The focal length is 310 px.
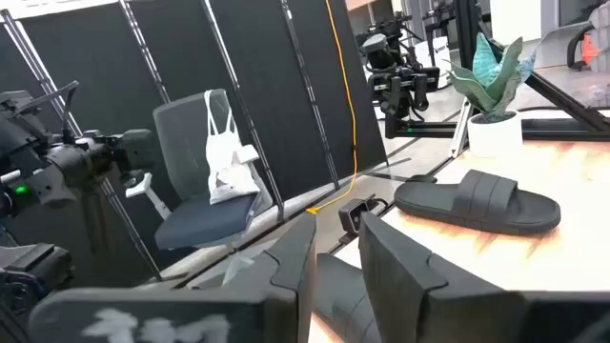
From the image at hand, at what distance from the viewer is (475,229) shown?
46.2 cm

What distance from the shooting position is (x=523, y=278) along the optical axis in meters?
0.362

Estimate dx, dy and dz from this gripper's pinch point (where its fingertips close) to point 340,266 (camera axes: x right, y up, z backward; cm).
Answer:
(3.6, -10.9, -31.3)

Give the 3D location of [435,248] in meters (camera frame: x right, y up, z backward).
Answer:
(0.194, -0.113, -0.462)

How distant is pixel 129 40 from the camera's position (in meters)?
1.331

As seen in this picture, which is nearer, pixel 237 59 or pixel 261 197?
pixel 261 197

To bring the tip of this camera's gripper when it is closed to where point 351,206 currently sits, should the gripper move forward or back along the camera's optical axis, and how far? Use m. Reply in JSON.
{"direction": "forward", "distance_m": 0.427}

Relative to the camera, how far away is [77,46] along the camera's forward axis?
4.109 feet

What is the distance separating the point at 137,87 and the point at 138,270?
846mm

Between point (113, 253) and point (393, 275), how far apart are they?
5.337ft

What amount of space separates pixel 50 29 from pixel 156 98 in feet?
1.468

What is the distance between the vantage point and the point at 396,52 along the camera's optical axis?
0.746 meters

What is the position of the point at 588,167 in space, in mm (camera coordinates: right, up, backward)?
(502, 11, -541)

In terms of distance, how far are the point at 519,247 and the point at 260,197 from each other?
2.881 ft

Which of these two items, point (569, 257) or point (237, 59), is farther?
point (237, 59)

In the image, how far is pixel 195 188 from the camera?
1290 millimetres

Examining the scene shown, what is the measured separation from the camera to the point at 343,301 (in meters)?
0.335

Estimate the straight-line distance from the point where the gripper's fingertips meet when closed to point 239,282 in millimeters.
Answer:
55

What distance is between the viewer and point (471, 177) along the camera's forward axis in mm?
472

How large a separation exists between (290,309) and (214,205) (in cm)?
119.0

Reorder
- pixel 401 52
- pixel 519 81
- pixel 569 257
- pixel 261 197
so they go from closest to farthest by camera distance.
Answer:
1. pixel 569 257
2. pixel 519 81
3. pixel 401 52
4. pixel 261 197

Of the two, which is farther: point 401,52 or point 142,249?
point 142,249

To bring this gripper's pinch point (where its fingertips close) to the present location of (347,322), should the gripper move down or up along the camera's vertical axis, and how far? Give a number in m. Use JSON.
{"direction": "down", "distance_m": 0.139}

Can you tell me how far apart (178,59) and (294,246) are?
157.4cm

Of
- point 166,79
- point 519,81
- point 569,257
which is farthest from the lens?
point 166,79

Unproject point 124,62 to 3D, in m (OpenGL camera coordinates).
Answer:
(-0.796, 0.484, -1.331)

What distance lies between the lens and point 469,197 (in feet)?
1.480
